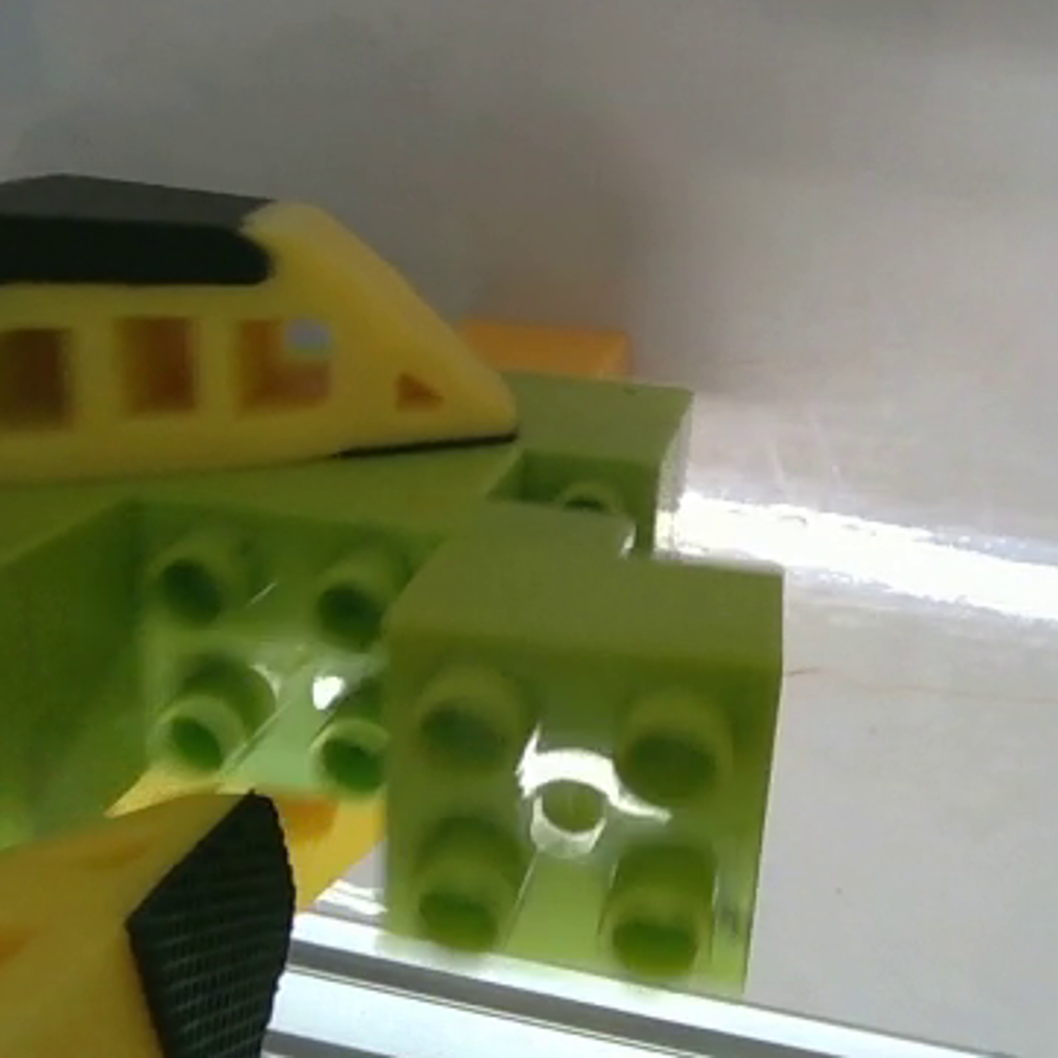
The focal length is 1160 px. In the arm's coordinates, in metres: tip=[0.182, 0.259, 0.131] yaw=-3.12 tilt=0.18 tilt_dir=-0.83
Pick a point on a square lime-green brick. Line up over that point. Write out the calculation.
Square lime-green brick: at (581, 698)
Where the gripper would land: (700, 847)
Gap right in the picture: about -0.010 m
Gap up in the picture: about 0.011 m
Picture right, in the arm's axes = (cos(yaw), sin(yaw)) = (cos(-3.12), sin(-3.12)) = (-1.000, -0.022)
Picture up, in the arm's axes = (-sin(yaw), cos(yaw)) = (0.022, -1.000)
Move = gap right * picture right + gap up * picture up = -0.010 * (-1.000, -0.022) + 0.011 * (0.022, -1.000) = (0.010, -0.011) m
Goal = tip + move = (0.182, 0.259) + (0.010, -0.011) = (0.192, 0.248) m
Distance to move = sqrt(0.010^2 + (-0.011)^2) = 0.015 m
Lined up already (within 0.02 m)? 0.015 < 0.02, so yes
